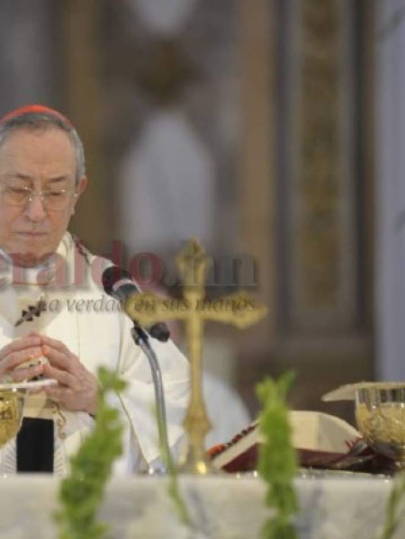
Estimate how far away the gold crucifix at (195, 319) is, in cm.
489.5
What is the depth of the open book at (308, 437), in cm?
658.2
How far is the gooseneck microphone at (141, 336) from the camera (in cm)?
552.0
